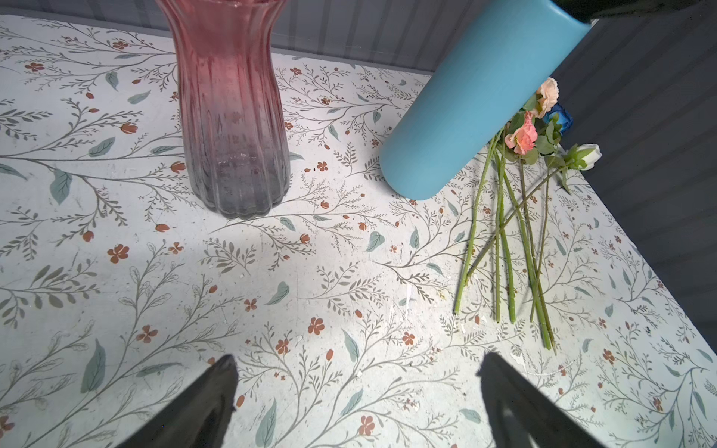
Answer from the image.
fingertips to the blue vase near (x=501, y=61) along approach axis:
0.173 meters.
the thin green stem near (x=489, y=156) lateral side:
Right.
the blue vase near (x=501, y=61) left or right of hand:
Right.
